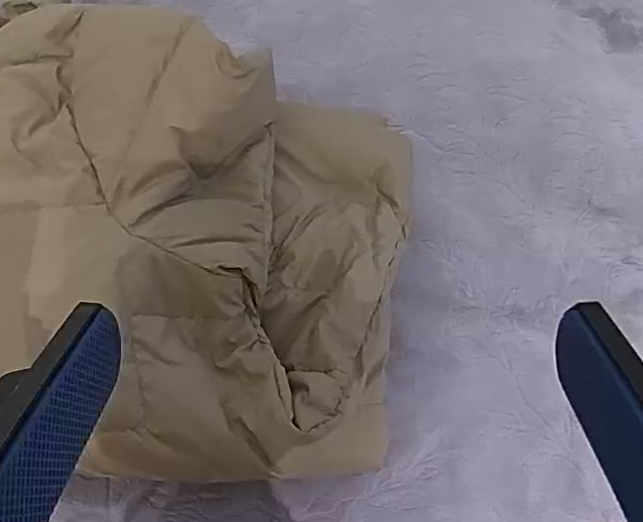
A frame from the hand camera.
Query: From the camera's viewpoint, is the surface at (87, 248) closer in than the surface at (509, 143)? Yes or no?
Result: yes
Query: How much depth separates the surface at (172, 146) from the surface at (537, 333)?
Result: 5.5 centimetres
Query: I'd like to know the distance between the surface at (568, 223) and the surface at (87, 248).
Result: 30.6 centimetres
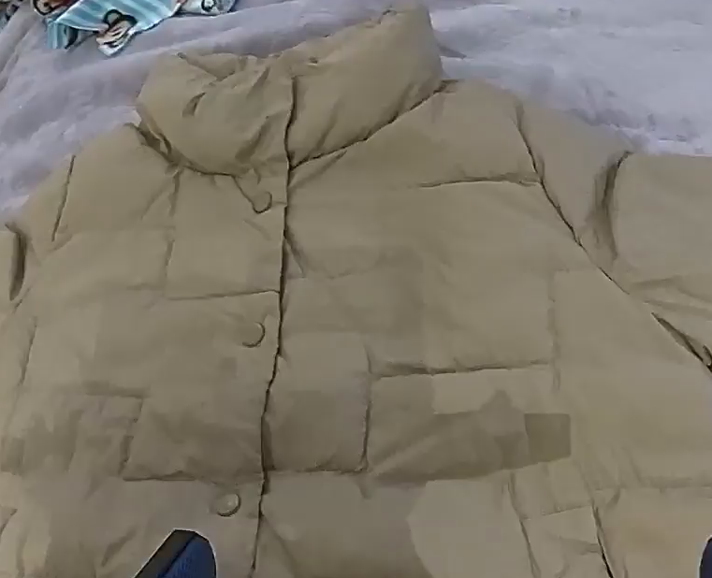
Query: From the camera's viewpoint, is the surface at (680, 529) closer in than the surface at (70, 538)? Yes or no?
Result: yes
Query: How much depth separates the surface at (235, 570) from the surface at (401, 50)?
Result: 11.9 centimetres
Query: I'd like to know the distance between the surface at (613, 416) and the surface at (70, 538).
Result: 30.5 centimetres
